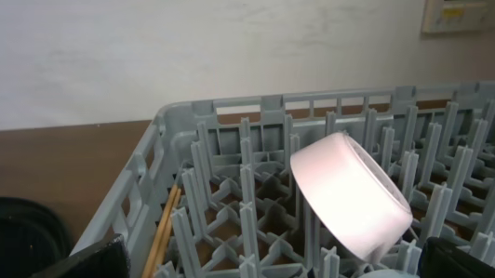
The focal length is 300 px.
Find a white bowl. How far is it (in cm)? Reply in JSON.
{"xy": [352, 193], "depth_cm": 22.2}
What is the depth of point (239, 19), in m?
0.550
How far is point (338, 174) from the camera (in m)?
0.229
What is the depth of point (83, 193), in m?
0.417
